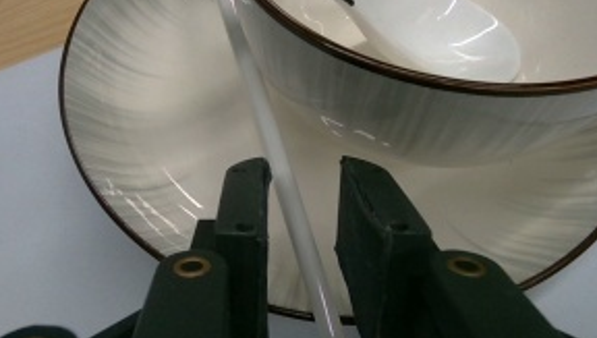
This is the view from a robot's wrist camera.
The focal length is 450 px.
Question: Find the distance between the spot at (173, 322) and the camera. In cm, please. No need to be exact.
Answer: approximately 6 centimeters

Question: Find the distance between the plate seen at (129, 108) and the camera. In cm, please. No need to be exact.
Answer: approximately 14 centimeters

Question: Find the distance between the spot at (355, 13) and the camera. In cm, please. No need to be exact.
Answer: approximately 12 centimeters

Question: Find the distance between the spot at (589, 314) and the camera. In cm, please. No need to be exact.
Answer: approximately 14 centimeters

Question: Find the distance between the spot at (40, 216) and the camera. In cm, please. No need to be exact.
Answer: approximately 14 centimeters

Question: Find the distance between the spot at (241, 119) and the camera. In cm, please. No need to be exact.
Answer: approximately 16 centimeters

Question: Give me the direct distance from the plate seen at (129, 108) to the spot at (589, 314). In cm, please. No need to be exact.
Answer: approximately 15 centimeters

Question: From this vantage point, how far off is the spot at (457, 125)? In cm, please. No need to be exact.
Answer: approximately 9 centimeters

